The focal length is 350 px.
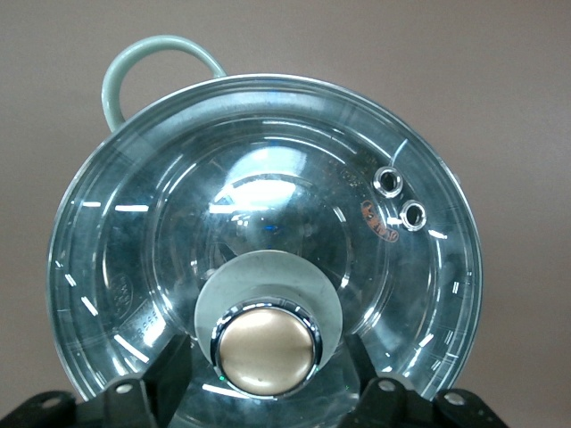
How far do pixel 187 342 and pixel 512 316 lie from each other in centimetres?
33.7

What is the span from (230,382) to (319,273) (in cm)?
6.2

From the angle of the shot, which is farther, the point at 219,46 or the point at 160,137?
the point at 219,46

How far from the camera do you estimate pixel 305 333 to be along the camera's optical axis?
0.140 meters

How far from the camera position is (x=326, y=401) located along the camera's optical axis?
0.745ft

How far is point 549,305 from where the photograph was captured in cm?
34.7

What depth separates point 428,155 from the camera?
0.627 ft

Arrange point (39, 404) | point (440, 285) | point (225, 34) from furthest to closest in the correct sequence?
point (225, 34) > point (440, 285) > point (39, 404)

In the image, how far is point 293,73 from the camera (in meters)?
0.304

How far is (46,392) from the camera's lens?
4.06 inches

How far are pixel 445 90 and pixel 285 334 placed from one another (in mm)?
279

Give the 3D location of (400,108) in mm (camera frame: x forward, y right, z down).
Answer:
(314, 102, -100)

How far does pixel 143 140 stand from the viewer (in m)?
0.188

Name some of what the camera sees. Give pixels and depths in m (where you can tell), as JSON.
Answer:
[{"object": "copper-coloured knob", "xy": [266, 348], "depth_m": 0.140}, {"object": "clear glass lid", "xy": [268, 241]}]

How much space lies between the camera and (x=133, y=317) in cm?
22.5

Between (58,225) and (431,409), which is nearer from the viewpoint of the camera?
(431,409)

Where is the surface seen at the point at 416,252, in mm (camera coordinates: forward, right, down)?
(219, 81, 22)

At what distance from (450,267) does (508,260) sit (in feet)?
0.585
